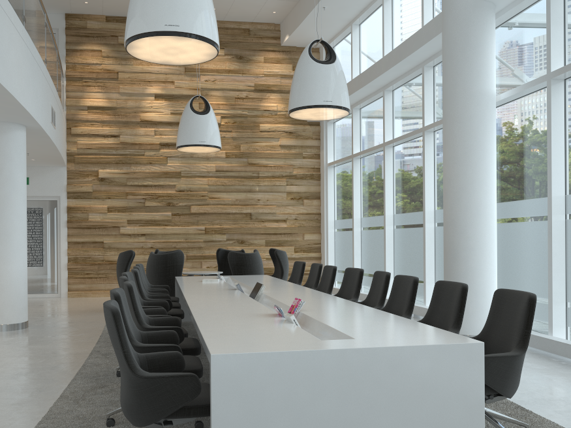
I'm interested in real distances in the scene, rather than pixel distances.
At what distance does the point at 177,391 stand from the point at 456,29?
20.4 ft

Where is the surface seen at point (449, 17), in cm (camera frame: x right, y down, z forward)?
(210, -250, 759)

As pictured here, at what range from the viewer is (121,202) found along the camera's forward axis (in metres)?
13.8

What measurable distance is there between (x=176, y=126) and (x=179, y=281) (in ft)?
22.4

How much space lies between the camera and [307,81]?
794 cm

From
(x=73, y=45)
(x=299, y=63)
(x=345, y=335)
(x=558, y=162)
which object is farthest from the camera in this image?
(x=73, y=45)

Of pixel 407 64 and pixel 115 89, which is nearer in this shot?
pixel 407 64

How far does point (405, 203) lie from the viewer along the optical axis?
1087 cm

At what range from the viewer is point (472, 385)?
3.15 metres

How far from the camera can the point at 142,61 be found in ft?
46.0

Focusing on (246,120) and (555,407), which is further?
(246,120)

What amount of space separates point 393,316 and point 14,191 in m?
6.54

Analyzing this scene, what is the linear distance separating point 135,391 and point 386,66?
868cm

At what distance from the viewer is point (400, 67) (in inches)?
403

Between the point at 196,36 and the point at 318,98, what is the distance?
2.97 metres

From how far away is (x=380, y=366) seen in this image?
3045 millimetres

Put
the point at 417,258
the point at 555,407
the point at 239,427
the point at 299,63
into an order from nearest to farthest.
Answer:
the point at 239,427, the point at 555,407, the point at 299,63, the point at 417,258

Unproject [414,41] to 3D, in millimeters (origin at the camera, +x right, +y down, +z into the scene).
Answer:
(2048, -2735, 9407)

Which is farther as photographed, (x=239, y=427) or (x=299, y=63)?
(x=299, y=63)

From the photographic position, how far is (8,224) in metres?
8.46

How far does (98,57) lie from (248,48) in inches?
143

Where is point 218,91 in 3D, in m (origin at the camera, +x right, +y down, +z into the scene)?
(-1.64, -2.99, 14.31)

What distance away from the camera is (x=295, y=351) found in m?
2.95
